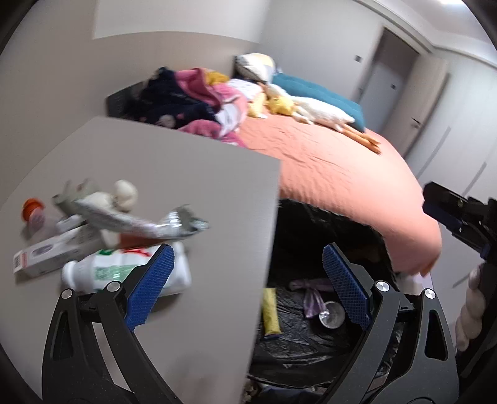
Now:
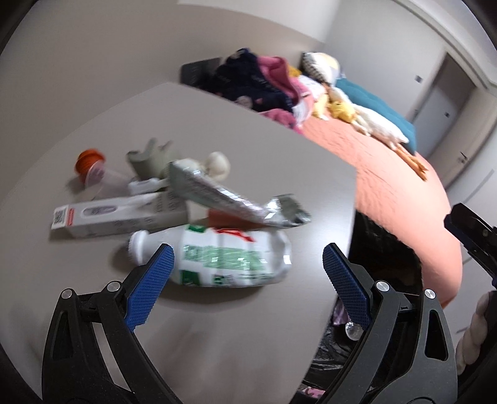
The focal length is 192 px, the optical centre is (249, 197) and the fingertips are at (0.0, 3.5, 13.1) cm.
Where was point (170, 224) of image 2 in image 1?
[90, 252]
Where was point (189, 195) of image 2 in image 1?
[97, 225]
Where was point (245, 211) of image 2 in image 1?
[138, 229]
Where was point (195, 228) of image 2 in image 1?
[105, 252]
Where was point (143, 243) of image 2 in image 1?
[72, 271]
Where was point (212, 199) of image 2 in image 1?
[110, 224]
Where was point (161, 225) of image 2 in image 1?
[86, 254]
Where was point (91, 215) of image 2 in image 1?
[37, 255]
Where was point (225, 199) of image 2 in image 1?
[118, 222]
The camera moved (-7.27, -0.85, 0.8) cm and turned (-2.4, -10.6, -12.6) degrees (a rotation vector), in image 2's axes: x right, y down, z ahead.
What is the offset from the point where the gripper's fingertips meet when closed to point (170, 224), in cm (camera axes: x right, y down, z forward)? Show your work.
In image 1: (90, 252)
Lens distortion: too large to triangulate
Depth by eye: about 17.5 cm
Right of the camera: about -7.8 cm
Down from the camera: about 2.7 cm
From the fingertips = (right, down, depth) - fingertips = (-7.8, 2.7, 17.5) - (0.0, 3.5, 13.1) = (-7.8, -0.8, 4.4) cm
Between the fingers? no
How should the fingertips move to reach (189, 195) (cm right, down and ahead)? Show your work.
In image 1: (97, 225)
Lens distortion: too large to triangulate
Depth by eye: about 16.5 cm
Right of the camera: about -5.4 cm
Down from the camera: about -0.1 cm
From the fingertips = (right, down, depth) - fingertips = (-5.4, -0.1, 16.5) - (0.0, 3.5, 13.1) = (-5.4, -3.6, 3.4) cm
Between the fingers? no
